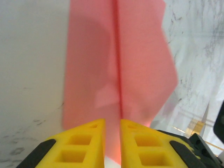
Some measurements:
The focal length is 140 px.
What planar nudge makes the fingers point straight at the pink paper @ (119, 63)? Answer: right 0.4 centimetres and up 3.3 centimetres
Compute the distance along the gripper's forward axis from the finger tips to the pink paper @ (119, 63). Answer: about 3.5 centimetres
